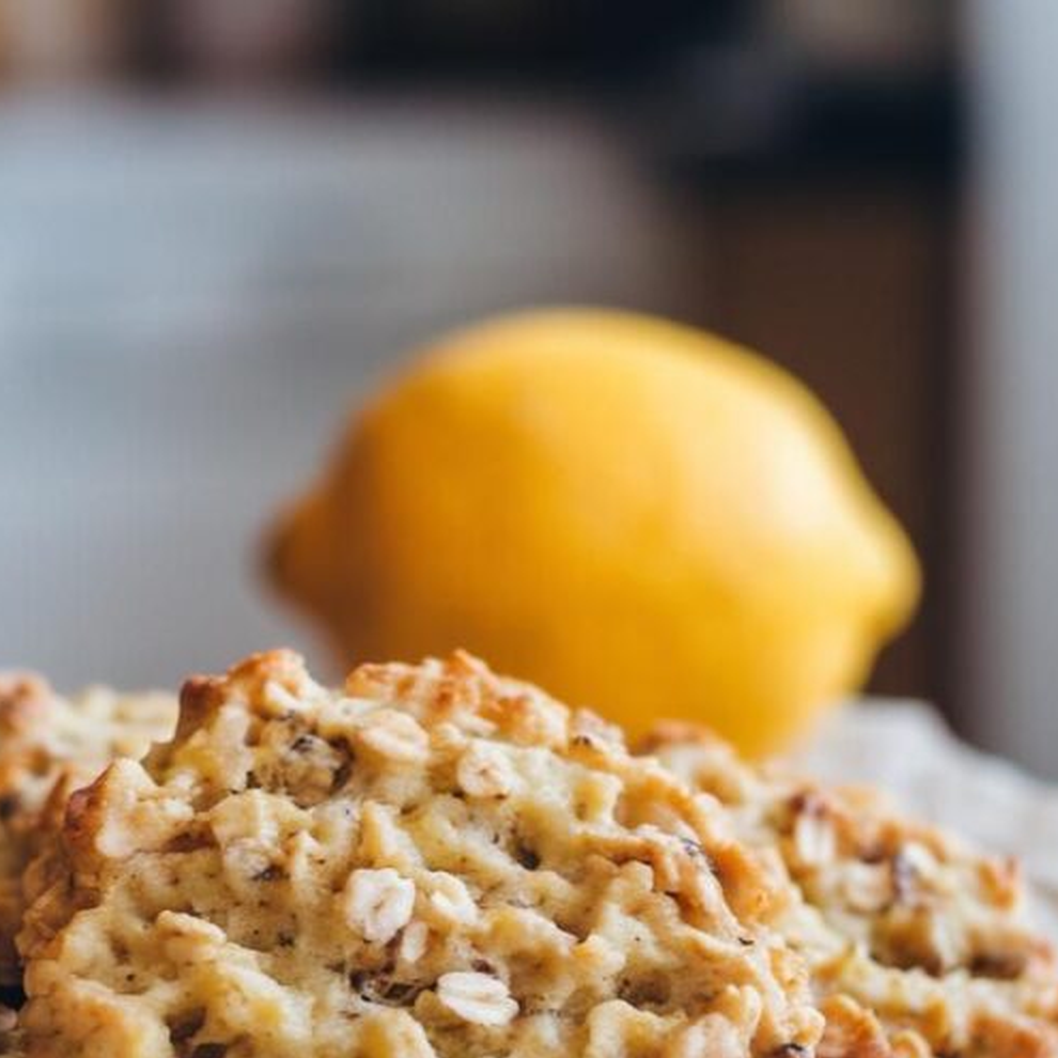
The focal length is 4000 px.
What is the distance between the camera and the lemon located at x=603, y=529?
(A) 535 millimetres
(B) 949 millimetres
(A) 535 millimetres
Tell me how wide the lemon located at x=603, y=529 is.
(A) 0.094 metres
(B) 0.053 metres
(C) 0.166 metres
(B) 0.053 metres
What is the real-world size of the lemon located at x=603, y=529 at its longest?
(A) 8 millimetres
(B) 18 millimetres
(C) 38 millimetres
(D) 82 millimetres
(D) 82 millimetres
